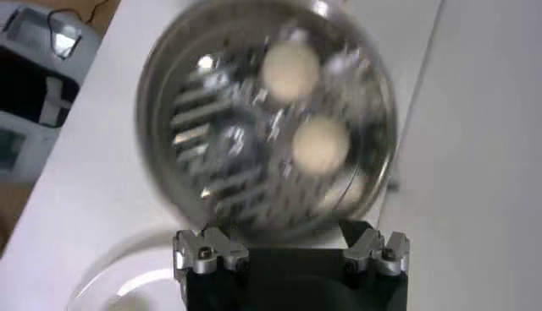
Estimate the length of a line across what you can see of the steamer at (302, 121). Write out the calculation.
Physical span ≈ 30.1 cm
Opposite edges: (136, 121), (396, 121)
Span in pixels = 396 − 136 = 260 px
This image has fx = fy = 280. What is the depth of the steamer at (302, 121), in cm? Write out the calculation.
Distance from the camera = focal length × physical span ÷ span in pixels = 280 × 30.1 ÷ 260 = 32.4 cm
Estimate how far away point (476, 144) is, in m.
0.527
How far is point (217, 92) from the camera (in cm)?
36.8
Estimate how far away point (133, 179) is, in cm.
46.2
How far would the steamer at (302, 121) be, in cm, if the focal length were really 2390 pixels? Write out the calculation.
Distance from the camera = focal length × physical span ÷ span in pixels = 2390 × 30.1 ÷ 260 = 276.7 cm
